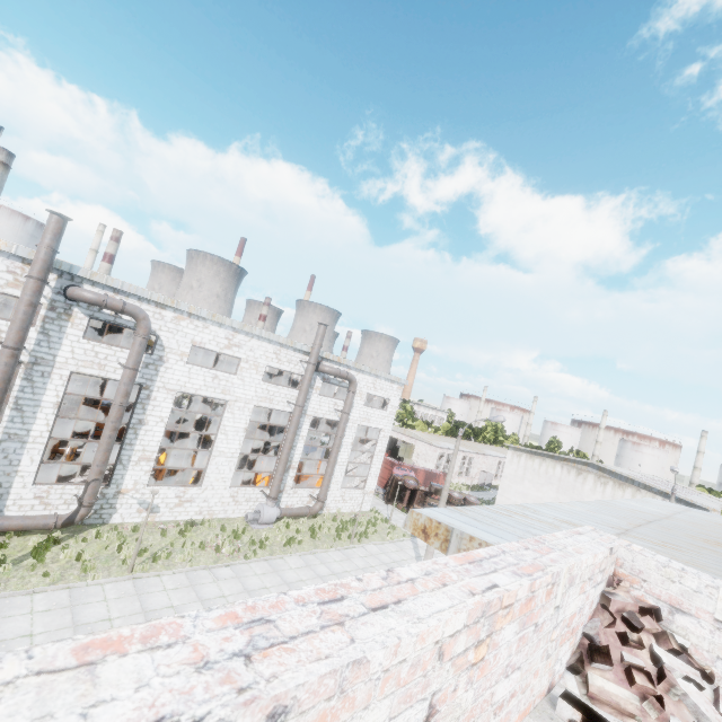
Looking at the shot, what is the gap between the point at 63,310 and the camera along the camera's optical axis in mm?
15445

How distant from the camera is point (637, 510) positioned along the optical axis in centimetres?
1111

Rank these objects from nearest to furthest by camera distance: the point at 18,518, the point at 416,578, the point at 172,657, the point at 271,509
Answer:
the point at 172,657
the point at 416,578
the point at 18,518
the point at 271,509

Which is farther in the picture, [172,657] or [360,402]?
[360,402]

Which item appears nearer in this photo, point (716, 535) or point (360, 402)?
point (716, 535)

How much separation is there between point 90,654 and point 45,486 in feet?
67.9

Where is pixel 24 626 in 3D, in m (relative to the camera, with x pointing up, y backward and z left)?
(-8.03, -10.91, 10.17)

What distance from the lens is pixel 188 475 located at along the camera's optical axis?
23.5 metres

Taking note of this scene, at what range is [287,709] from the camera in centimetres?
79

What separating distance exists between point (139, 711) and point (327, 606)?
55 centimetres

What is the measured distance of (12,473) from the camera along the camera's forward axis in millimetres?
15055

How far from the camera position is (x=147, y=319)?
16.5 m

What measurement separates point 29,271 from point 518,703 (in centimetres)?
1871

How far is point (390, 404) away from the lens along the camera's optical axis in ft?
99.2

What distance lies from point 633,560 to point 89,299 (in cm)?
1858

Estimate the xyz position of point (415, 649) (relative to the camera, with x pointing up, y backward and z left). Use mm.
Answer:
(-885, -1108, -168)

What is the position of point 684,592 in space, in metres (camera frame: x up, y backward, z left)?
(-1.74, -2.71, -2.43)

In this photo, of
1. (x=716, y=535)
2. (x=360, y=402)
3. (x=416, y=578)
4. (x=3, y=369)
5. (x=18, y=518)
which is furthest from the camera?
(x=360, y=402)

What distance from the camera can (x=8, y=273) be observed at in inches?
559

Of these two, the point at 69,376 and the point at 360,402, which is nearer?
the point at 69,376

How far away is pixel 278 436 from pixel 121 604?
27716mm

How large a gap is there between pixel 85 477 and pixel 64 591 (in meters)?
9.79

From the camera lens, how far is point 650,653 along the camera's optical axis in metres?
2.48
